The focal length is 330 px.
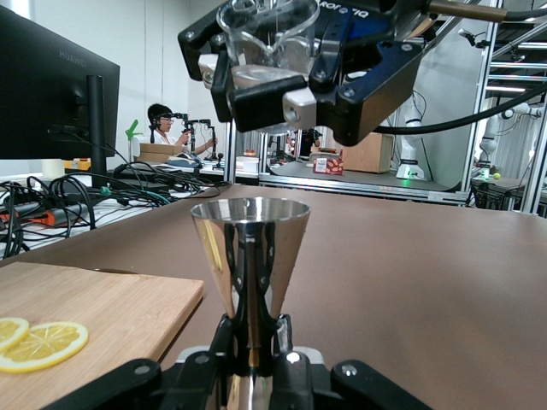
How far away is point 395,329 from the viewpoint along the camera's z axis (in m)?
0.35

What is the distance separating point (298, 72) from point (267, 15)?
0.04 metres

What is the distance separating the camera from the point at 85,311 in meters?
0.30

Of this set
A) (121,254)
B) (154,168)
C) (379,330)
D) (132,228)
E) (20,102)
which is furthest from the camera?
(154,168)

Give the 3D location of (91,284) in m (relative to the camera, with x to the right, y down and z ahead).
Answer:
(-0.204, 0.083, 0.362)

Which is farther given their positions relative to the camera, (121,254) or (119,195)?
(119,195)

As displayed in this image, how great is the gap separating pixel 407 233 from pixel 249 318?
737 millimetres

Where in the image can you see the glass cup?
(269, 38)

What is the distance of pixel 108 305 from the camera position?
1.047ft

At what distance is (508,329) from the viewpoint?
371 mm

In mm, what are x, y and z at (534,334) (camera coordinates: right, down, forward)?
(286, 140, 364)

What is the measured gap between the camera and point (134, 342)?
26.7 centimetres

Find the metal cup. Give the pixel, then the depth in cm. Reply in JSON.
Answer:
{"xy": [249, 256], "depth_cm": 11.3}

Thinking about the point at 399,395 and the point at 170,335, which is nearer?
the point at 399,395

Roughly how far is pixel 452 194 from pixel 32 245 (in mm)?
1915

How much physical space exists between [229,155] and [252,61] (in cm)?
131.7

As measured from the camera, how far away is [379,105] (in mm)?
189

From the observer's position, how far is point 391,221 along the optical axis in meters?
0.91

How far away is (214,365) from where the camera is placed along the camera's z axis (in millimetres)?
115
